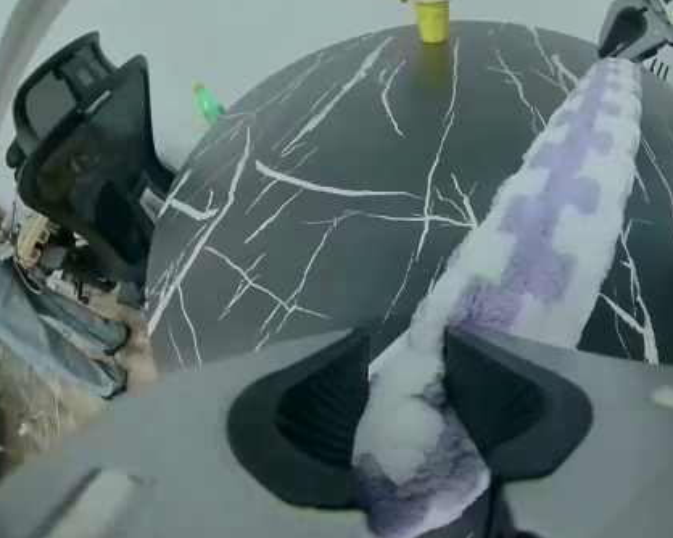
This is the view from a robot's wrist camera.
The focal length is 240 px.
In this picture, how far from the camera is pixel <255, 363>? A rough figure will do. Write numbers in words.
Nine centimetres
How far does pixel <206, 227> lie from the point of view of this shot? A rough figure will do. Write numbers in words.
Twenty-three centimetres
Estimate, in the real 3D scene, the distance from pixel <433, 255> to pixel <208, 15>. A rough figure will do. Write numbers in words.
Ninety-nine centimetres
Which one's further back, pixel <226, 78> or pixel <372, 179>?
Pixel <226, 78>
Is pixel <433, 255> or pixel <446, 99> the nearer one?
Pixel <433, 255>
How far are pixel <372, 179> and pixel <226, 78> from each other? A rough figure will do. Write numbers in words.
Ninety-three centimetres
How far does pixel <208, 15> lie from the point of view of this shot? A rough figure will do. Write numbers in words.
Fifty-one centimetres
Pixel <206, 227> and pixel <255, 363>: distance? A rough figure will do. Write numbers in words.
Eighteen centimetres
